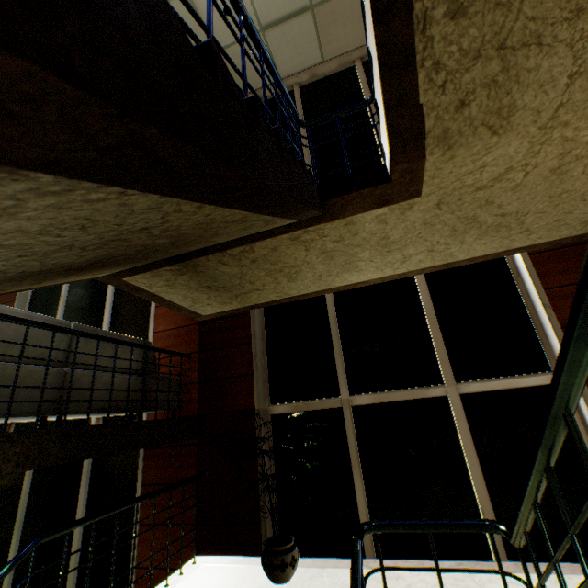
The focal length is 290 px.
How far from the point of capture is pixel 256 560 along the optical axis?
3639 mm

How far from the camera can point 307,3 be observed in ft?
17.7

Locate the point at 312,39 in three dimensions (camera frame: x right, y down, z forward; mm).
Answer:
(380, -5124, 5930)

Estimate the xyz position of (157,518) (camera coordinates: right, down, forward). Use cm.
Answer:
(-199, 328, 429)

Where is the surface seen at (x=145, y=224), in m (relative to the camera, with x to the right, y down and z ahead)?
(-0.57, -0.27, 1.14)

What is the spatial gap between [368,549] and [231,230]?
403cm

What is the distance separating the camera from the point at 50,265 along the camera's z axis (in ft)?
5.13

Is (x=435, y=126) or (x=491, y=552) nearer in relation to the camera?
(x=435, y=126)

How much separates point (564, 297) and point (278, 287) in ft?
11.8

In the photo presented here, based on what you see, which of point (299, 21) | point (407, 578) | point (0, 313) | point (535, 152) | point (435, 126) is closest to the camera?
point (435, 126)

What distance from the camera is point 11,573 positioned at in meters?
4.88

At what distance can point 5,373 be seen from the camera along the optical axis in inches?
103

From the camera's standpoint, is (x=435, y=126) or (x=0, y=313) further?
(x=0, y=313)

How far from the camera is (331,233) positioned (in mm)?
3008

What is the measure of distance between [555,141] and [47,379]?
485 centimetres

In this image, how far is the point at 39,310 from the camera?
687 centimetres

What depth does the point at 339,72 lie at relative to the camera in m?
6.36

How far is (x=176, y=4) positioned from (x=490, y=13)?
5908mm

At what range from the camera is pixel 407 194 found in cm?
255

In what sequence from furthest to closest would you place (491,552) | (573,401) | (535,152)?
1. (491,552)
2. (535,152)
3. (573,401)

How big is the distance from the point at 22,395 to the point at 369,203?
11.8 feet

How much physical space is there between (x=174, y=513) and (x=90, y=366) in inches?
101

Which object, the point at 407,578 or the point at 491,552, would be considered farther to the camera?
the point at 491,552
